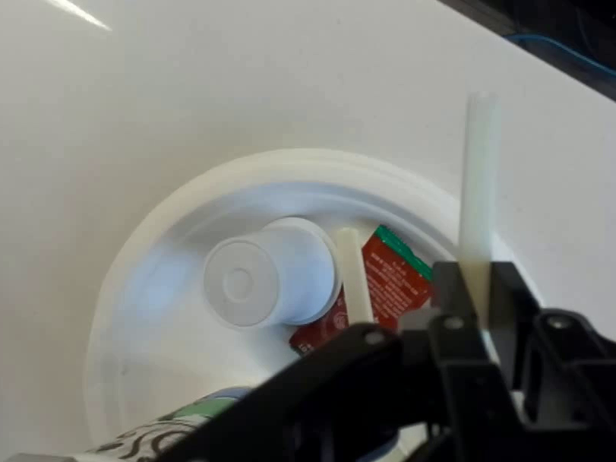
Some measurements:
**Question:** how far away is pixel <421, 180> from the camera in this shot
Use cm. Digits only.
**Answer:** 24

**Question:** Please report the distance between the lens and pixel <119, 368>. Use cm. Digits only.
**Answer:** 29

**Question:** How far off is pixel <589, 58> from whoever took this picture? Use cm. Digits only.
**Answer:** 99

